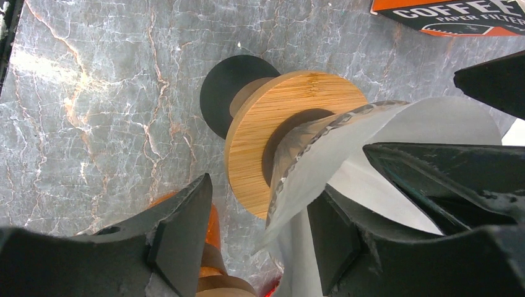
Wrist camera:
What side-to-side motion aligns the claw with the round wooden collar at (301, 91)?
[A] left: 2.3 centimeters
[B] right: 2.3 centimeters
B
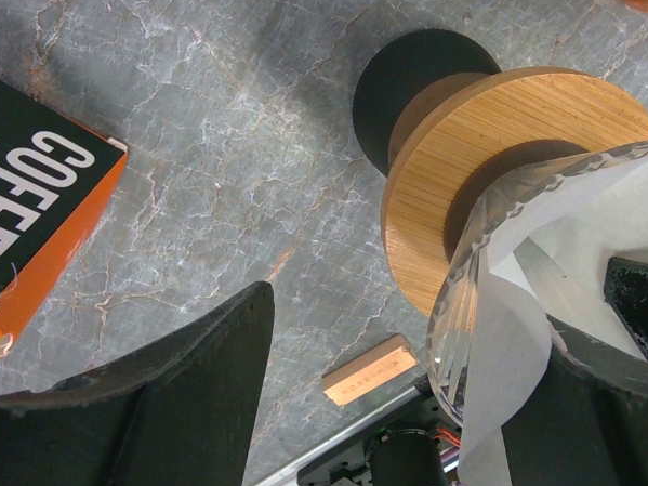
What side-to-side motion aligns the claw with the round wooden collar at (534, 104)?
[A] left: 4.8 centimeters
[B] right: 4.8 centimeters
B
